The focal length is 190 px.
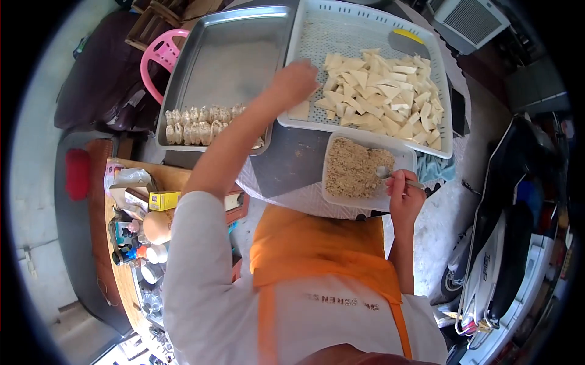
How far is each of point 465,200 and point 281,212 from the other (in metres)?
1.451

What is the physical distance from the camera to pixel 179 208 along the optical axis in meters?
0.231

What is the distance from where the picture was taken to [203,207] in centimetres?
23.9

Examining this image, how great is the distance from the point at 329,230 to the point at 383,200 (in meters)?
0.151

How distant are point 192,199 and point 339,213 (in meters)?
0.326

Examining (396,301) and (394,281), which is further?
(394,281)

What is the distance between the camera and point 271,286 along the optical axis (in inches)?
8.62

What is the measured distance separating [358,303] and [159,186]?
66.7 cm

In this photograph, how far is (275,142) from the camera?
433mm

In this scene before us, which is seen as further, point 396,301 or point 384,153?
point 384,153

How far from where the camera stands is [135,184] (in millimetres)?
463

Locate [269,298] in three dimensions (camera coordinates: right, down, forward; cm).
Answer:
(-3.2, 12.8, 19.7)

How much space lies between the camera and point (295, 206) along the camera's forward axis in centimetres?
44.6

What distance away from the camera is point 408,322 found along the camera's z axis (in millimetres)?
180

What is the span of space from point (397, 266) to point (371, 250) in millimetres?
104

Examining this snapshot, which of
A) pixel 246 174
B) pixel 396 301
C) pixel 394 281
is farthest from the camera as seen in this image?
pixel 246 174

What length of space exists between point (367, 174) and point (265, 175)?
0.794ft

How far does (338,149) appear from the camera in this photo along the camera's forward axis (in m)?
0.381

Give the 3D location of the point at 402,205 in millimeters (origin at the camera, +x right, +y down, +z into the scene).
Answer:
(194, 25, 303)

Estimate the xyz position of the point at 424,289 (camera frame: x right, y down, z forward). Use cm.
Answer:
(104.8, 79.8, 110.4)

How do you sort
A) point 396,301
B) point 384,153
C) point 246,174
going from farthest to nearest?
point 246,174
point 384,153
point 396,301

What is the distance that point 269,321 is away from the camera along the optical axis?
16.7 cm
